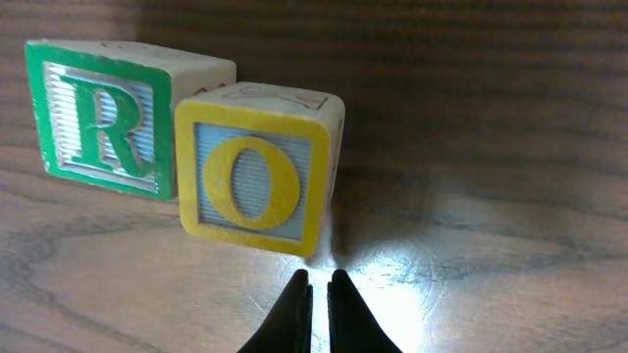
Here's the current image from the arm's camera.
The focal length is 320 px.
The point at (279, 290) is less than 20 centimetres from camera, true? Yes
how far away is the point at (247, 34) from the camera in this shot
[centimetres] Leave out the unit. 8.0
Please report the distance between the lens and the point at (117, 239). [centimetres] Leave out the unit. 11.4
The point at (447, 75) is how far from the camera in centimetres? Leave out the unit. 7.6
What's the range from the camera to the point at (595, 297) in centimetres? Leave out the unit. 9.3
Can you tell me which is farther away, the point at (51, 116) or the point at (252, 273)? point at (252, 273)
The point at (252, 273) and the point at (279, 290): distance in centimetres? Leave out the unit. 1.1
